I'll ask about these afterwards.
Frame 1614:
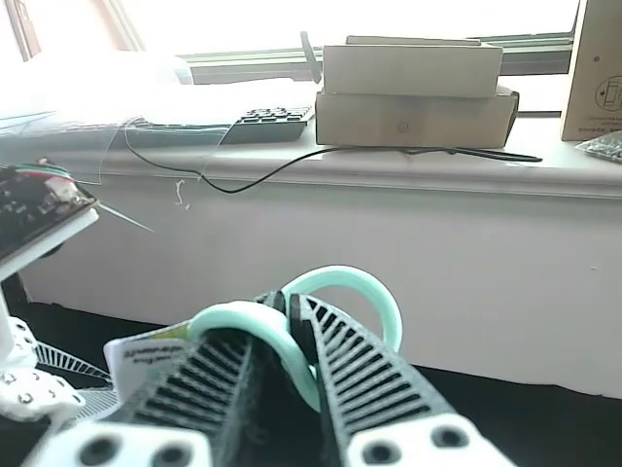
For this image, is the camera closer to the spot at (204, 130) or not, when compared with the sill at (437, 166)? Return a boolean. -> False
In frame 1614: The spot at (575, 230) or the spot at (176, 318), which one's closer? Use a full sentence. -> Looking at the spot at (176, 318) and the spot at (575, 230), the camera sits closer to the spot at (575, 230).
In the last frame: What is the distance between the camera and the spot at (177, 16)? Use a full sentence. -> The spot at (177, 16) lies at roughly 68.3 cm from the camera.
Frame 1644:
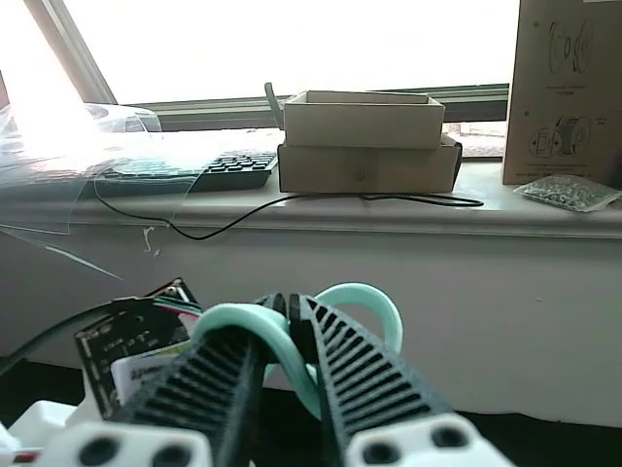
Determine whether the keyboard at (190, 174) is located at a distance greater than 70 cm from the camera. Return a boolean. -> False
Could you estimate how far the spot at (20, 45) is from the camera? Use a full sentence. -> The spot at (20, 45) has a depth from the camera of 61.9 cm.
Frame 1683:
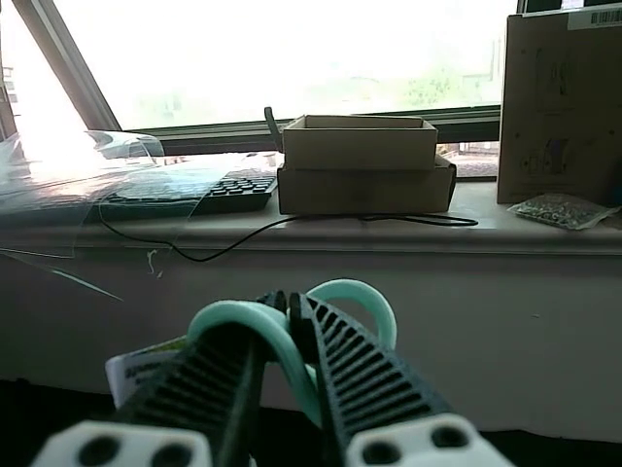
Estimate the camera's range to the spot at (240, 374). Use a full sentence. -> The z-distance from the camera to the spot at (240, 374) is 10.0 cm.
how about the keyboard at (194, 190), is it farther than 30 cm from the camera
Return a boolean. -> True
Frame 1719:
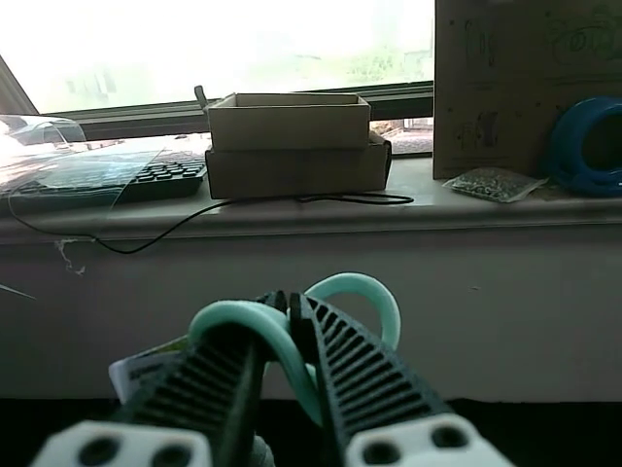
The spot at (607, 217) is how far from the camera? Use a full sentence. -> The z-distance from the camera to the spot at (607, 217) is 36.0 cm.
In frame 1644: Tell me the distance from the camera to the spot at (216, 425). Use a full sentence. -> The distance from the camera to the spot at (216, 425) is 8.4 cm.
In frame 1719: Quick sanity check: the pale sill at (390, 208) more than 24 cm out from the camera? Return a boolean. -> True
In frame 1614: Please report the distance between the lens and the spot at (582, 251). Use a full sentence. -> Looking through the camera, the spot at (582, 251) is about 35.5 cm away.
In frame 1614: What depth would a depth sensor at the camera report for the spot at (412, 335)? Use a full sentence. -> Looking through the camera, the spot at (412, 335) is about 44.8 cm away.
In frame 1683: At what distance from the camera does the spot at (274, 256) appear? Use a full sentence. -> The distance from the camera to the spot at (274, 256) is 42.6 cm.
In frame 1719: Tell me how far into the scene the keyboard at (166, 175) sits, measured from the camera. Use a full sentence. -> From the lens, the keyboard at (166, 175) is about 43.0 cm away.
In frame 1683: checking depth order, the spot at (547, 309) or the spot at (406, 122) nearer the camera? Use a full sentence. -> The spot at (547, 309) and the spot at (406, 122) differ in depth, and the closer of them is the spot at (547, 309).
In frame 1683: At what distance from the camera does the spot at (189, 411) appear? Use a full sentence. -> By my estimate, the spot at (189, 411) is 8.7 cm from the camera.
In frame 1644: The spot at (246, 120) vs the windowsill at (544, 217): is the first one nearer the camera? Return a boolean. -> False
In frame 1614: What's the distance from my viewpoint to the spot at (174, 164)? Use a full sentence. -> The photo places the spot at (174, 164) at a depth of 41.7 cm.
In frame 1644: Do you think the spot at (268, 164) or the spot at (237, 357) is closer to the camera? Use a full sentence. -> In the comparison between the spot at (268, 164) and the spot at (237, 357), the closer to the camera is the spot at (237, 357).
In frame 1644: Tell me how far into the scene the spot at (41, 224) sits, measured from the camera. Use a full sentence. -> Along the camera's viewing axis, the spot at (41, 224) is 45.2 cm out.
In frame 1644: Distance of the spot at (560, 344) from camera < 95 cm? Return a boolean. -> True
